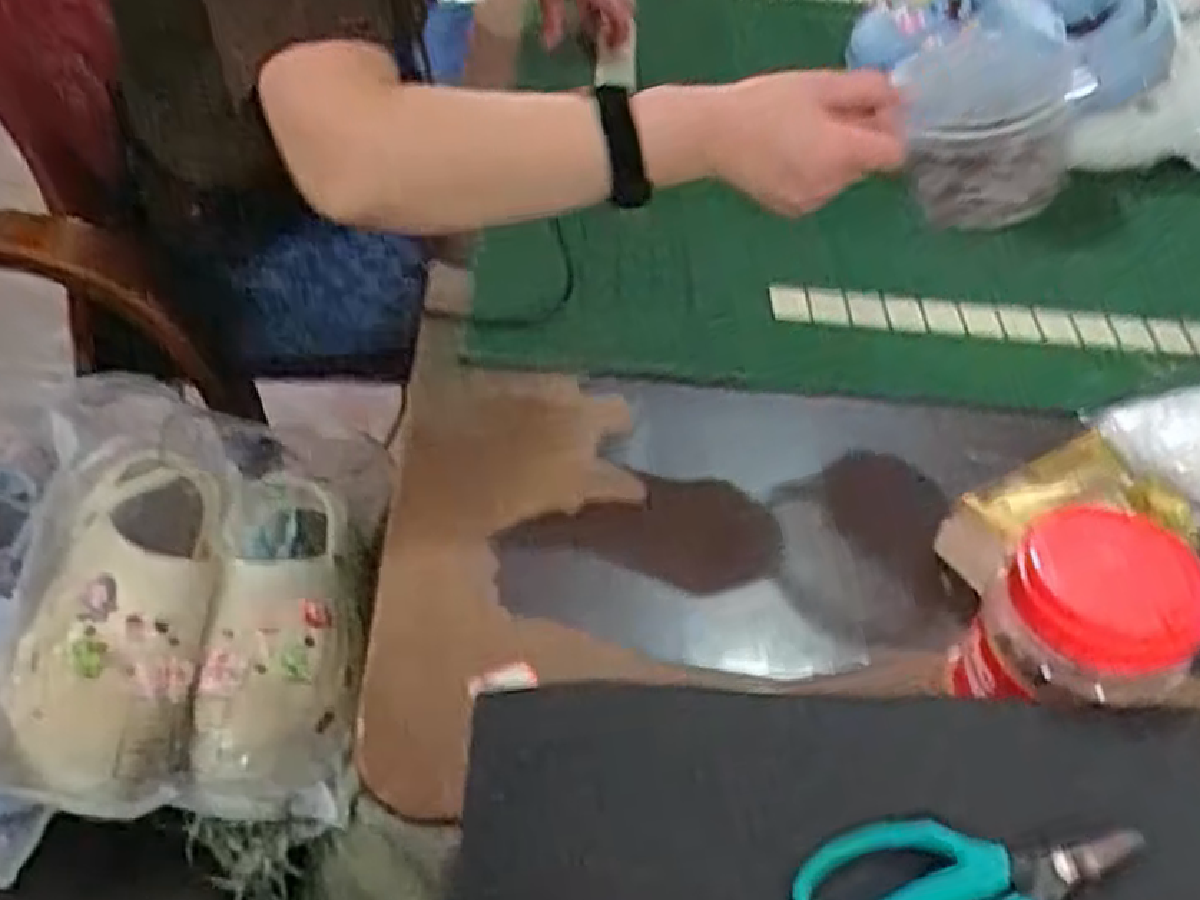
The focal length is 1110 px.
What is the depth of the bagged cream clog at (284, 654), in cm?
81.1
